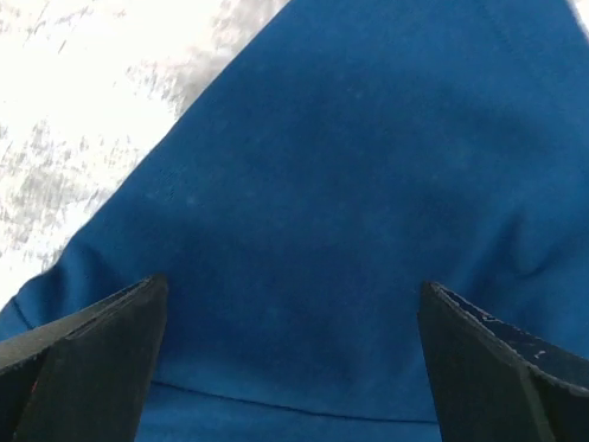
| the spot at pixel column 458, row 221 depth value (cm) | 16.8 |
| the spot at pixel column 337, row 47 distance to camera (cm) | 15.2 |
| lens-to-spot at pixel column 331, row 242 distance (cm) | 16.4 |
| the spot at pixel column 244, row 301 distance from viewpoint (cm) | 16.2 |
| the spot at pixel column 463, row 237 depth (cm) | 16.9 |
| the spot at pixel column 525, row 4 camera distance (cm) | 15.8 |
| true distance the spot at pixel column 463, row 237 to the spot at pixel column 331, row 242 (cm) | 5.0 |
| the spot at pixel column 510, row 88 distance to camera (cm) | 16.3 |
